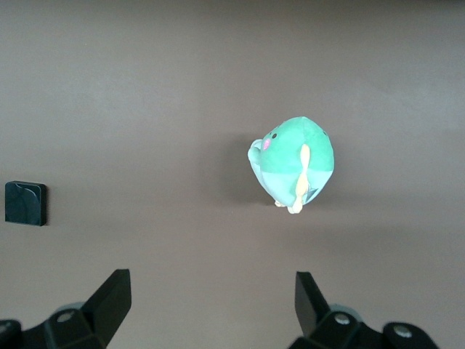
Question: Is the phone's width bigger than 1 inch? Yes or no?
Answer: Yes

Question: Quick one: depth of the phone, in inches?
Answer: 21.8 inches

